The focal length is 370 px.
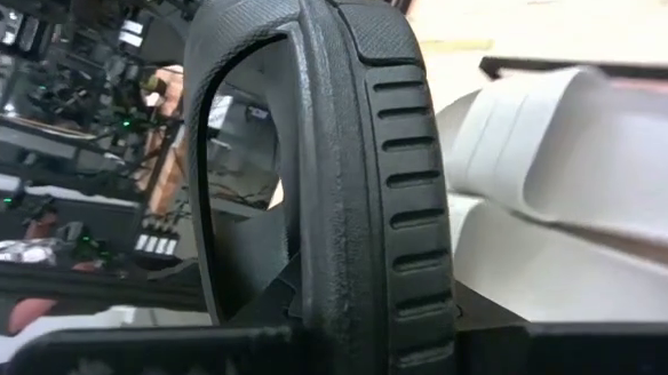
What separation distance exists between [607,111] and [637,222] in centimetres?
7.6

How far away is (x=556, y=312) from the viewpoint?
0.793ft

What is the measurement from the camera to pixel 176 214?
1.730 metres

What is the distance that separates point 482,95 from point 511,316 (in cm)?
26.7

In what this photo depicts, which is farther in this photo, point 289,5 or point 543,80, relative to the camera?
point 543,80

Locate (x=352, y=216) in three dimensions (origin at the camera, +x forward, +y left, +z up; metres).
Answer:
(0.060, -0.003, -0.005)

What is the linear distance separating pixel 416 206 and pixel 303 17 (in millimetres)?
41

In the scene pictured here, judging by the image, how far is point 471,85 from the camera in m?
0.540

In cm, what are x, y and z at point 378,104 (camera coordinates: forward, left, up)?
(6.4, -0.8, 1.4)

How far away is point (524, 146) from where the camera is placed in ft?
0.802

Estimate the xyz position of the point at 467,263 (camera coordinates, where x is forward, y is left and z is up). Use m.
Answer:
(0.275, -0.097, -0.056)

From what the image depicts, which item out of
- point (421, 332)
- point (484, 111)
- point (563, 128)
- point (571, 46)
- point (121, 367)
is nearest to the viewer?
point (121, 367)

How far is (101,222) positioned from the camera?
174.3cm

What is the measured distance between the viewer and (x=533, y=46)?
48.5 cm

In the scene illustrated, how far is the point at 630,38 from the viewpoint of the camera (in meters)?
0.405

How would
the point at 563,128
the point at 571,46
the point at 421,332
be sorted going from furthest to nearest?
the point at 571,46
the point at 563,128
the point at 421,332

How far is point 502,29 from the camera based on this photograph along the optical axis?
52.6cm

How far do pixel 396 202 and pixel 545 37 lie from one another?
0.527 m

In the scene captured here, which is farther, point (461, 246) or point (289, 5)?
point (461, 246)

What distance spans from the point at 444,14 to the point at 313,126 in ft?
2.124

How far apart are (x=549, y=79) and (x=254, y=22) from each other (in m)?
0.240

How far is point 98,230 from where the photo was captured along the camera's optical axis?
1741 mm

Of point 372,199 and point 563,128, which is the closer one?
point 372,199
